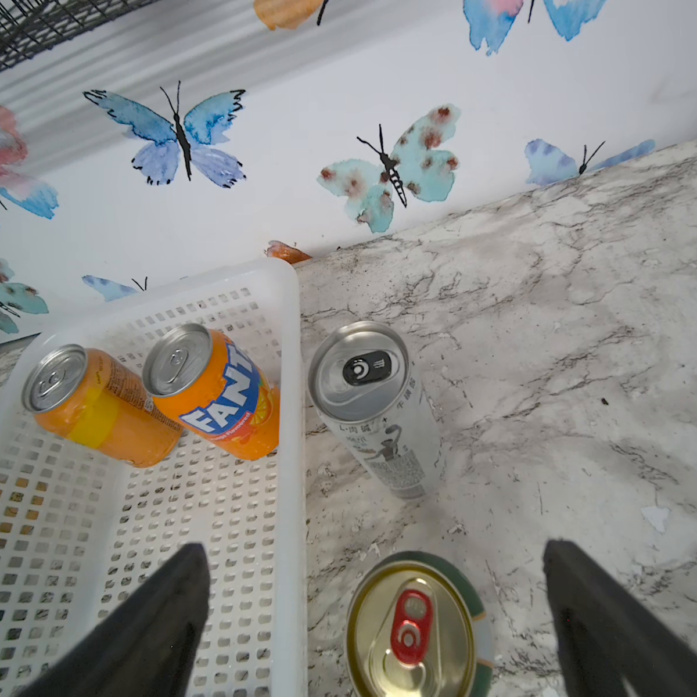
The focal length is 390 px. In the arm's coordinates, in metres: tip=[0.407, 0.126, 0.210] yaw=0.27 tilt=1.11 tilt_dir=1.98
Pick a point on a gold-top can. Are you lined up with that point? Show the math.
Gold-top can: pixel (420, 630)
Spot straight below the gripper: (424, 603)
Error right in the picture: about -0.002 m
Error up in the picture: about -0.009 m
Picture right, in the arm's axes = (cos(yaw), sin(yaw)) = (cos(0.27), sin(0.27)) = (0.964, 0.267)
Picture up, in the arm's axes = (-sin(yaw), cos(yaw)) = (-0.267, 0.964)
Move = error right * picture right + error up * picture up = -0.002 * (0.964, 0.267) + (-0.009) * (-0.267, 0.964) = (0.000, -0.009) m
Target = tip + move = (0.407, 0.126) + (0.000, -0.009) = (0.407, 0.117) m
Length of the move = sqrt(0.000^2 + (-0.009)^2) = 0.009 m
Lined up (within 0.02 m)? 0.009 < 0.02, so yes
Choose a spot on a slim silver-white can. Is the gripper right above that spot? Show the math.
Slim silver-white can: pixel (366, 385)
Spot straight below the gripper: (424, 603)
Error right in the picture: about -0.018 m
Error up in the picture: about 0.082 m
Picture right, in the arm's axes = (cos(yaw), sin(yaw)) = (cos(0.27), sin(0.27)) = (0.964, 0.267)
Picture up, in the arm's axes = (-sin(yaw), cos(yaw)) = (-0.267, 0.964)
Move = error right * picture right + error up * picture up = -0.018 * (0.964, 0.267) + 0.082 * (-0.267, 0.964) = (-0.039, 0.074) m
Target = tip + move = (0.407, 0.126) + (-0.039, 0.074) = (0.368, 0.200) m
Length of the move = sqrt((-0.039)^2 + 0.074^2) = 0.084 m
Lined up (within 0.02 m)? 0.084 >= 0.02, so no
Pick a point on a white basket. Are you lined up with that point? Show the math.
White basket: pixel (60, 526)
Spot straight below the gripper: (424, 603)
Error right in the picture: about -0.303 m
Error up in the picture: about 0.057 m
Picture right, in the arm's axes = (cos(yaw), sin(yaw)) = (cos(0.27), sin(0.27)) = (0.964, 0.267)
Picture up, in the arm's axes = (-sin(yaw), cos(yaw)) = (-0.267, 0.964)
Move = error right * picture right + error up * picture up = -0.303 * (0.964, 0.267) + 0.057 * (-0.267, 0.964) = (-0.307, -0.026) m
Target = tip + move = (0.407, 0.126) + (-0.307, -0.026) = (0.100, 0.100) m
Length of the move = sqrt((-0.307)^2 + (-0.026)^2) = 0.308 m
Lined up (within 0.02 m)? 0.308 >= 0.02, so no
